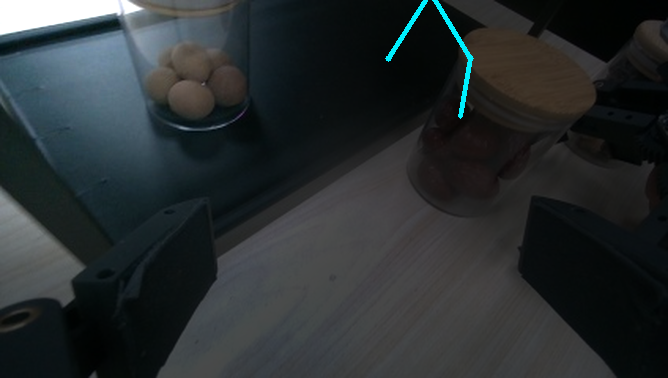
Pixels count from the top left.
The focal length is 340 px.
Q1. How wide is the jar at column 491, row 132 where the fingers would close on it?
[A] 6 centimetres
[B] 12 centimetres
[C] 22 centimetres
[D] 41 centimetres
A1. A

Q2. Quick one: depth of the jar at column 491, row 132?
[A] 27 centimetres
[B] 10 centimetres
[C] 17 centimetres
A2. C

